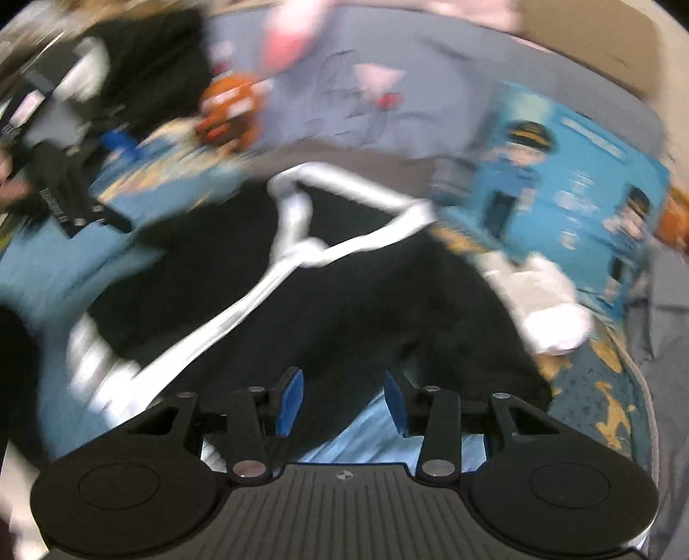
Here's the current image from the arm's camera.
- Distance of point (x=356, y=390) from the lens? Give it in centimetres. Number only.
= 26
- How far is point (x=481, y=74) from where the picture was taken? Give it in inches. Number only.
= 20
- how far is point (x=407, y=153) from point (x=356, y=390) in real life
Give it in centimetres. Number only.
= 57
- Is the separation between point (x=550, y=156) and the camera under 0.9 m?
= yes
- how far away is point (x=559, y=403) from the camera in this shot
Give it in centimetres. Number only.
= 29
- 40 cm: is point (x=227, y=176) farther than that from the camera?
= yes
